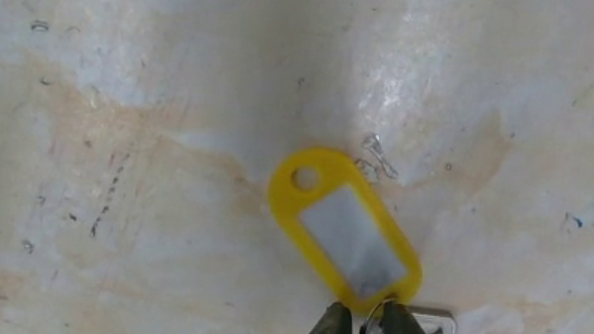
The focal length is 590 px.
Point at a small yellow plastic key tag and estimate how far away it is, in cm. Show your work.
Pixel: (330, 211)
Edges: (308, 259), (382, 203)
Size in the image = √((382 - 308)² + (259 - 203)²) = 93 px
Physical size ≈ 2.2 cm
Distance from the camera = focal length × physical size / size in the image = 590 × 2.2 / 93 = 14.0 cm
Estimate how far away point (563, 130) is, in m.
0.138
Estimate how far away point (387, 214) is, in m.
0.139
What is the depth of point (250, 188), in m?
0.129
